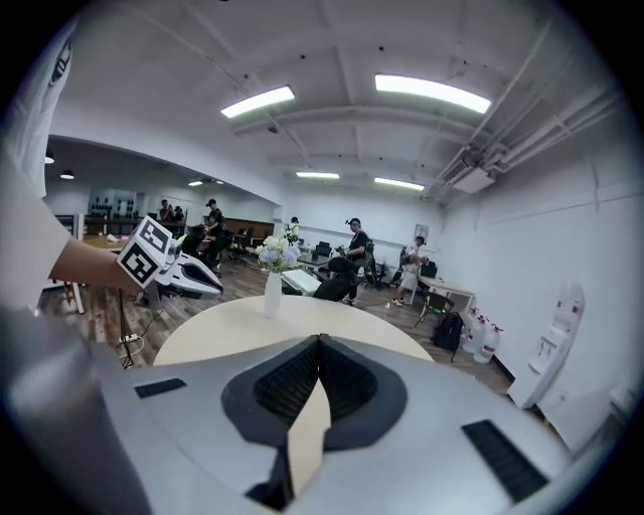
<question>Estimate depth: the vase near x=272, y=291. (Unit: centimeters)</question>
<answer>~62.8cm</answer>
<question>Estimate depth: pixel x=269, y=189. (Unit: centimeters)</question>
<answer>~424.4cm</answer>
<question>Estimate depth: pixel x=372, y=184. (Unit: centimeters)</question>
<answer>~410.9cm</answer>
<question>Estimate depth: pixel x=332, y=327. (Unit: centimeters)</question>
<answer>~67.2cm</answer>
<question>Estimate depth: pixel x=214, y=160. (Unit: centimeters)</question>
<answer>~249.4cm</answer>
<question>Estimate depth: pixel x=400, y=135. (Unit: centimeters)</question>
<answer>~218.3cm</answer>
